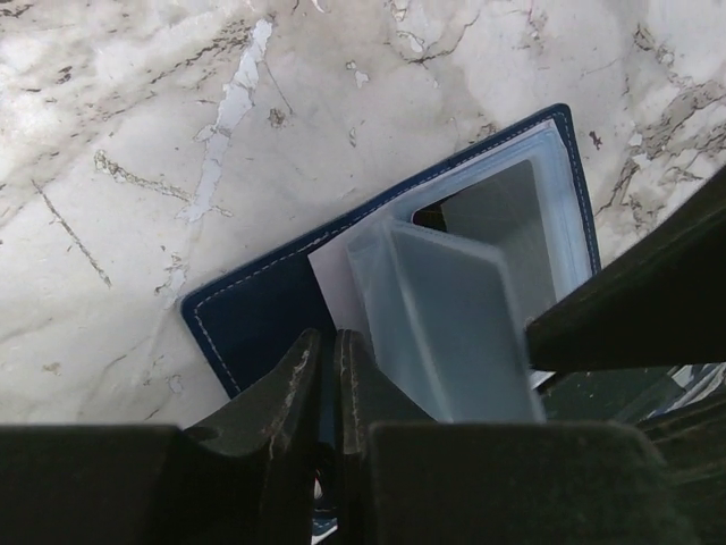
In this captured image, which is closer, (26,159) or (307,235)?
(26,159)

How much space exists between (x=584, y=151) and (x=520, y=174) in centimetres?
4.0

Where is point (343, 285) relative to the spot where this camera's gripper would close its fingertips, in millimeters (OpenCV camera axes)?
(3, -16, 10)

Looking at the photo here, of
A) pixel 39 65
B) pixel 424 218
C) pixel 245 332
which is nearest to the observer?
pixel 39 65

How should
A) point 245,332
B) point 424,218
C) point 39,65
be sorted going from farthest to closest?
point 424,218, point 245,332, point 39,65

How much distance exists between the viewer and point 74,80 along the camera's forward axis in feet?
0.396

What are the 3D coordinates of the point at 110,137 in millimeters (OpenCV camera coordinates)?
(-66, -35, 127)

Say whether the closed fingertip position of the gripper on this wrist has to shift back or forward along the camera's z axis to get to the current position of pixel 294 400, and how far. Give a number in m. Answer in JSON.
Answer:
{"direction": "back", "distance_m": 0.060}

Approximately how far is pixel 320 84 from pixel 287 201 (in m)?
0.037

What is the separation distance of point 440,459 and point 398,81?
14.9 cm

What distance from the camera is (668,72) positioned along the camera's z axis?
0.720ft

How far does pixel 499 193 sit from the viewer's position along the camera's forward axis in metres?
0.184

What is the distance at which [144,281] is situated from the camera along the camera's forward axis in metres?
0.138

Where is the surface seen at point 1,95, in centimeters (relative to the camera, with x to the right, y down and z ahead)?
(-8.6, -4.2, 11.5)

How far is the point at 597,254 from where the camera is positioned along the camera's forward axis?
0.723 ft

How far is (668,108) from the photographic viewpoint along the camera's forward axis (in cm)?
22.4

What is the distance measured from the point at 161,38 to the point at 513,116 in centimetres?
12.3

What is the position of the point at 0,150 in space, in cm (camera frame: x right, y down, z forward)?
(-8.8, -3.0, 11.7)

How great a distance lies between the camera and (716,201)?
9.7cm

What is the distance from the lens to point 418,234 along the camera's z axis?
0.514 feet

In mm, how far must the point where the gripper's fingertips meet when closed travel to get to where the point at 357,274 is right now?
23

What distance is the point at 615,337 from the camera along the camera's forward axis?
0.374ft

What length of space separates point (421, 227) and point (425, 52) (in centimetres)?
5.8

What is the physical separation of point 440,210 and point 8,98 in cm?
12.9

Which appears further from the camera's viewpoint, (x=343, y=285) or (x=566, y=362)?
(x=343, y=285)

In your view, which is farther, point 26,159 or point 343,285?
point 343,285

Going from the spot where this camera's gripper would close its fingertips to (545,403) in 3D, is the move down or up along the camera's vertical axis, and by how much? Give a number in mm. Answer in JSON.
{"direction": "down", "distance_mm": 41}
